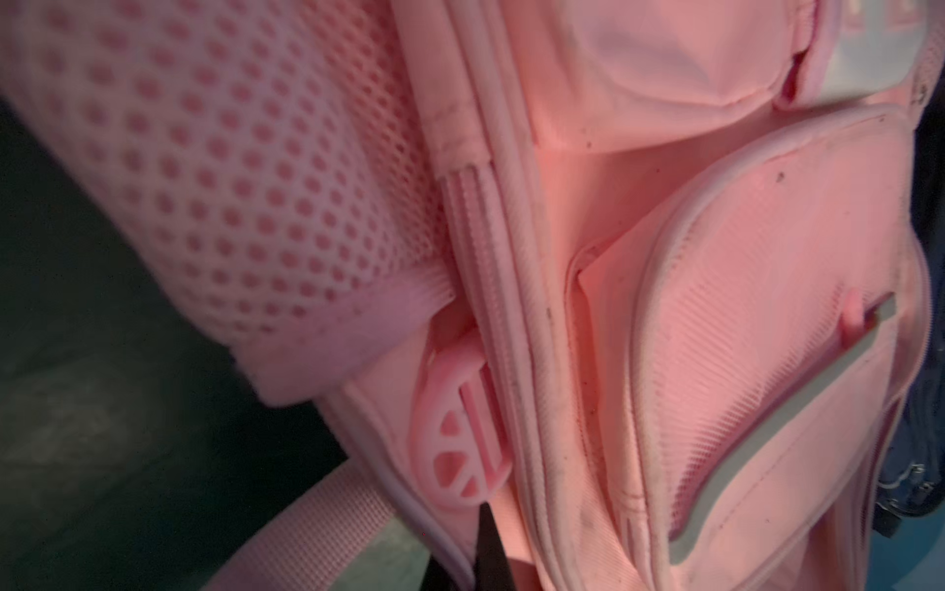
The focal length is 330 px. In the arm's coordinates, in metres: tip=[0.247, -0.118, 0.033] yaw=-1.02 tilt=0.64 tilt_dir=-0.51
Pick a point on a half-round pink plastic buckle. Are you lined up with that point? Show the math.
Half-round pink plastic buckle: at (460, 440)
Spot straight below the gripper: (468, 491)
Offset right in the image ≈ -0.006 m
Offset up in the image ≈ 0.019 m
Image right, in the arm's axes = (cos(yaw), sin(yaw)) = (cos(-1.02), sin(-1.02)) = (0.523, -0.852)
Image up, in the arm's axes = (-sin(yaw), cos(yaw)) = (0.852, 0.523)
Move = offset right · image right + offset up · image up = -0.006 · (0.523, -0.852) + 0.019 · (0.852, 0.523) = (0.013, 0.015) m
Goal = tip + move = (0.247, -0.118) + (0.013, 0.015) = (0.260, -0.103) m
Distance to move = √(0.013² + 0.015²) = 0.01985 m
Lined up (within 0.02 m)? 0.01985 < 0.02, so yes
